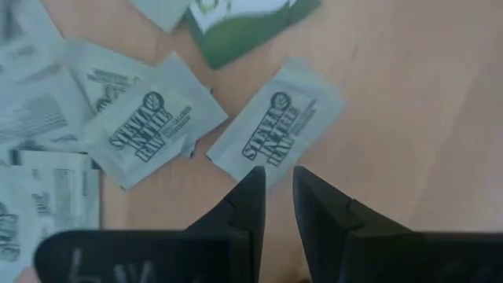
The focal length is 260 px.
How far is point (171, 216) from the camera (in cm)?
12.7
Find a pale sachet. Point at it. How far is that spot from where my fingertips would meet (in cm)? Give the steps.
Where the fingertips would meet: at (275, 185), depth ≈ 10.9 cm
Pale sachet: at (291, 112), depth ≈ 11.8 cm
Ahead = object depth − fingertip depth = 11.8 − 10.9 = 0.9 cm
Right of the fingertips ≈ 0.8 cm
Down from the fingertips ≈ -3.2 cm
Distance = √(ahead² + right² + down²) = √(0.9² + 0.8² + (-3.2)²) = 3.4 cm
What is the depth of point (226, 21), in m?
0.11
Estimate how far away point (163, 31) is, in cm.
10.6
